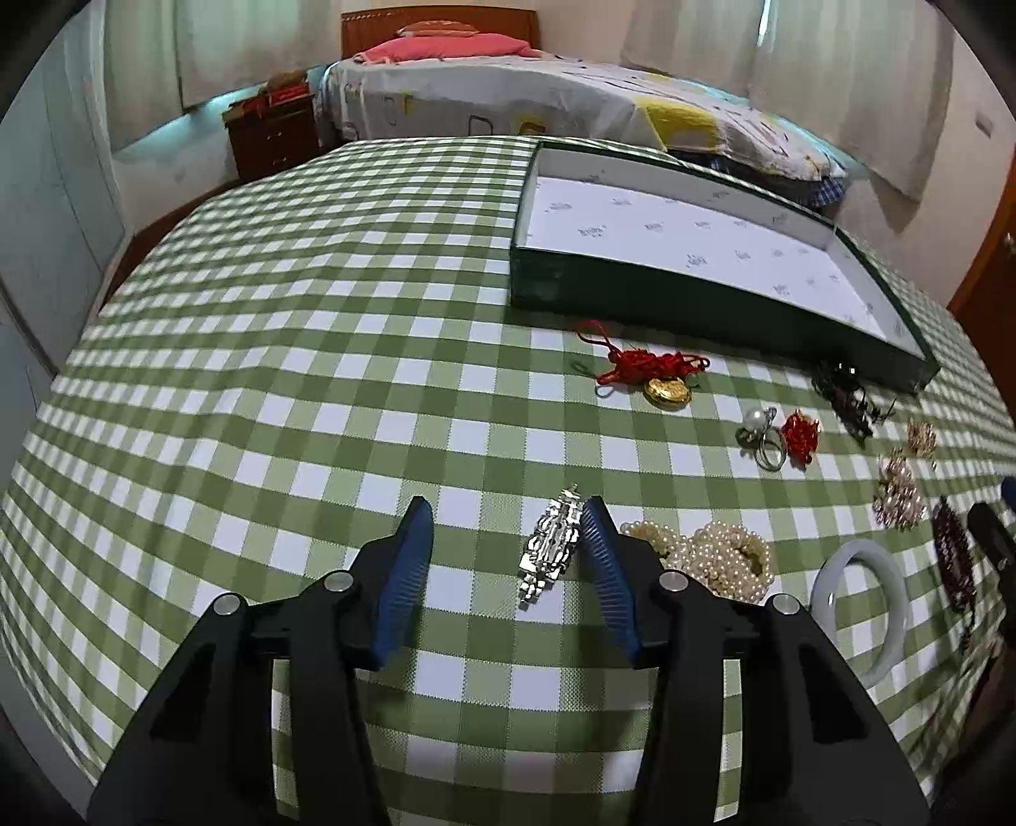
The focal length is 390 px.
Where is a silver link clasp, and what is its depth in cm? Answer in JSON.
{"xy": [553, 547], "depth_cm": 12.3}
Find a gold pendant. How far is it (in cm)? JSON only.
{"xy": [661, 375], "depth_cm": 16.4}
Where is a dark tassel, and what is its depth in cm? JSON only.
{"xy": [845, 394], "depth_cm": 16.1}
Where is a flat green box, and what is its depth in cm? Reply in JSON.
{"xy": [699, 312], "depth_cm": 17.6}
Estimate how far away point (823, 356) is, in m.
0.179
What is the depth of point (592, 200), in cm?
28.4
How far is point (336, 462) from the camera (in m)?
0.138
